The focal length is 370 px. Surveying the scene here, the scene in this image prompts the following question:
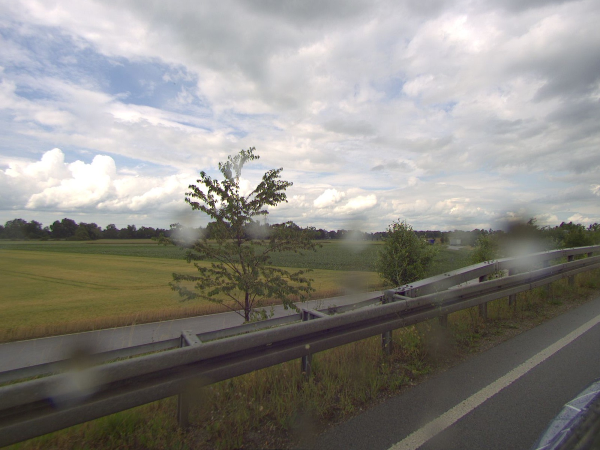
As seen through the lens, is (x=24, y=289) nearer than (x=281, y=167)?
No

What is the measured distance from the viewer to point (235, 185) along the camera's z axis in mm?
12695

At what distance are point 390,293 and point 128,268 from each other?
116ft

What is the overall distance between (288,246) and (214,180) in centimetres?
384

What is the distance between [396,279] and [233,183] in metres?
12.0

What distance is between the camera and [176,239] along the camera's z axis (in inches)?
545

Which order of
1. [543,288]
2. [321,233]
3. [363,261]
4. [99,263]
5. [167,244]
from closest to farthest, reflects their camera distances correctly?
[543,288]
[321,233]
[167,244]
[99,263]
[363,261]

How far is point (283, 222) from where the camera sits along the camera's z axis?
14.7 metres

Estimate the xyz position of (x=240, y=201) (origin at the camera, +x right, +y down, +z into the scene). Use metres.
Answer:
(-2.15, -0.81, 13.28)

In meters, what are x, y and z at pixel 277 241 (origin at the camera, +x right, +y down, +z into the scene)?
(-0.82, 0.57, 13.21)

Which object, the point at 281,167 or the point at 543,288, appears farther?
the point at 281,167

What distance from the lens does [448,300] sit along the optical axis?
28.3 m

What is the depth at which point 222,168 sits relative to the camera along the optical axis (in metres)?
12.3

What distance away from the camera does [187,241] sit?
1232 centimetres

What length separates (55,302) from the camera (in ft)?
80.7

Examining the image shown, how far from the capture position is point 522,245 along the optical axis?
1369 inches

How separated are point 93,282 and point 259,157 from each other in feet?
104

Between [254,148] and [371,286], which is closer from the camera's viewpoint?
[254,148]

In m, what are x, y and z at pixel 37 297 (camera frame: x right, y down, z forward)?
(-19.08, 5.12, 26.05)

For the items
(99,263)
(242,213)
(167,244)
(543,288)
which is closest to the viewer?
(543,288)

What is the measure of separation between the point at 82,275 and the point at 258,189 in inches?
1512

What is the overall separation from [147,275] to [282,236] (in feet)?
116

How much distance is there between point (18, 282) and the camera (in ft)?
117
